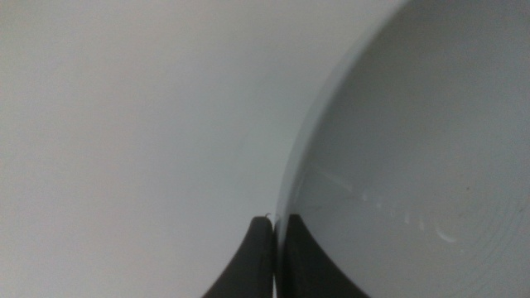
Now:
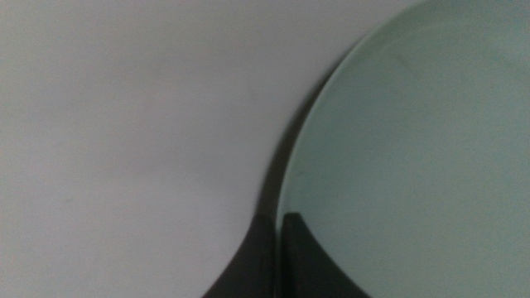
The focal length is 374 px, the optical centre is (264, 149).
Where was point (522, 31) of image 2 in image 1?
out of view
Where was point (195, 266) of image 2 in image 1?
[317, 59]
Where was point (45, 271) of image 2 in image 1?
[247, 40]
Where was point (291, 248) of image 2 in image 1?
on the gripper
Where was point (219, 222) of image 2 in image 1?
[333, 38]
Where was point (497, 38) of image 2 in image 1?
out of view
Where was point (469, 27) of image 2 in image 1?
out of view
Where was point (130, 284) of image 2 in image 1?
[284, 59]
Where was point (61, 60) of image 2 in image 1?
out of view
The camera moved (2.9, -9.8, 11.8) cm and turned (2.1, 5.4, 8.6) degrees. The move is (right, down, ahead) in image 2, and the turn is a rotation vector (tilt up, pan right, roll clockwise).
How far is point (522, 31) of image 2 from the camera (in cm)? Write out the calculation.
Match in image 1: out of view, so can't triangulate
Estimated depth ≈ 16.6 cm
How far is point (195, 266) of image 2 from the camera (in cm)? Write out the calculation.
Match in image 1: (317, 59)
Lens distortion: small
Without the rotation = (317, 59) rotated by (-2.1, -5.4, -8.6) degrees = (268, 70)
Shift in y = 70 - 266 = -196 px
Pixels from centre = 70 - 149 = -79 px
Depth = (focal length * move down - pixels from centre * move ahead) / shift = (374 * (-9.8) - (-79) * 11.8) / (-196) = (-3665.2 - (-932.2)) / (-196) = -2733 / (-196) = 13.9 cm
